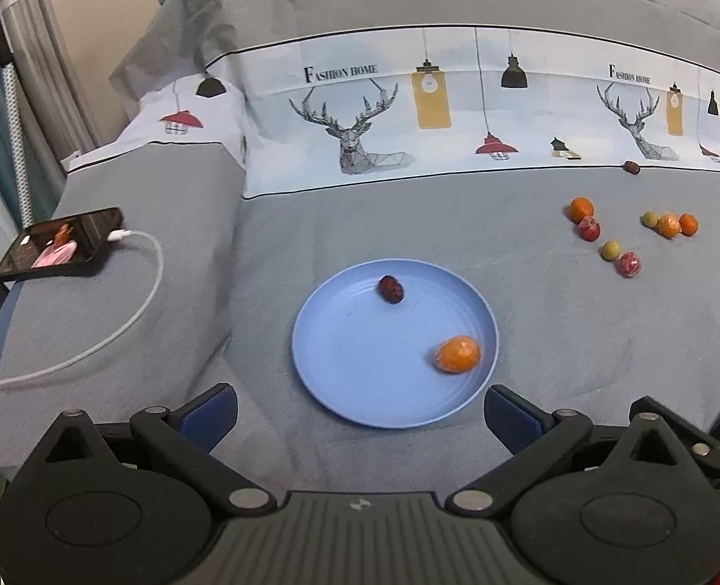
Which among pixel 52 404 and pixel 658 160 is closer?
pixel 52 404

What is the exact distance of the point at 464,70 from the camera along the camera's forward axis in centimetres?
58.5

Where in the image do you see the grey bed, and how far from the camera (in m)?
(528,312), 0.387 m

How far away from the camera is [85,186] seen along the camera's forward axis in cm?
36.0

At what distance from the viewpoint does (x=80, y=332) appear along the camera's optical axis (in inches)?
9.16

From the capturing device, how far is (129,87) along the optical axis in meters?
0.603

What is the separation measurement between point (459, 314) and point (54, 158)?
885 mm

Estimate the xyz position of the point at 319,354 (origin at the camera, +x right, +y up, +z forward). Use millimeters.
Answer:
(-40, -60, 368)

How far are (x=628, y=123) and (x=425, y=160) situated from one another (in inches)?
19.45

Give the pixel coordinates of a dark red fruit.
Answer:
[391, 289]

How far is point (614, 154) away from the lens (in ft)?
1.915

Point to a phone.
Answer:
(60, 251)

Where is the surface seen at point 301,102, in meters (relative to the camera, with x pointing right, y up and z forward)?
(-0.103, 0.334, 0.604)

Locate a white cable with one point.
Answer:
(136, 316)

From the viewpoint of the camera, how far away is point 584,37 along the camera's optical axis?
0.528m

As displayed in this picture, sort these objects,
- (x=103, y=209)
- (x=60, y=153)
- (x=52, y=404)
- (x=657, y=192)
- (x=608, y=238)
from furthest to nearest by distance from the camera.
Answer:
(x=60, y=153), (x=657, y=192), (x=608, y=238), (x=103, y=209), (x=52, y=404)

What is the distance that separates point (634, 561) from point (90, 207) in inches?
18.54

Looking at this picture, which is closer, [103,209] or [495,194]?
[103,209]

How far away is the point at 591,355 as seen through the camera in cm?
34.0

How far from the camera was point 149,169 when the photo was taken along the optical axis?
1.260 ft

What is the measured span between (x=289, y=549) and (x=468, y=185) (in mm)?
573

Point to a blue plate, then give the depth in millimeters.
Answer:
[354,363], 362 millimeters

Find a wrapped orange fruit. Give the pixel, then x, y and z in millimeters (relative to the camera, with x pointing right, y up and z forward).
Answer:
(458, 354), at (88, -56, 333)
